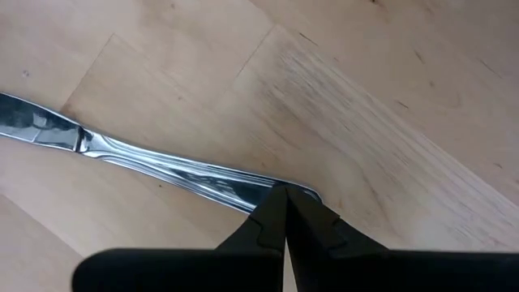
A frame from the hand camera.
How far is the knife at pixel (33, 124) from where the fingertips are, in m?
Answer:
around 0.114 m
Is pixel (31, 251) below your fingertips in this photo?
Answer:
yes
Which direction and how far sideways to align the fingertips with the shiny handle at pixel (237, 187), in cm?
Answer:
left 2.1 cm
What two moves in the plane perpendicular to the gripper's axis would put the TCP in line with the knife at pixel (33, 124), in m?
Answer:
left 0.111 m / up 0.025 m
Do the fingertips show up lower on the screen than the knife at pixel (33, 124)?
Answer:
yes
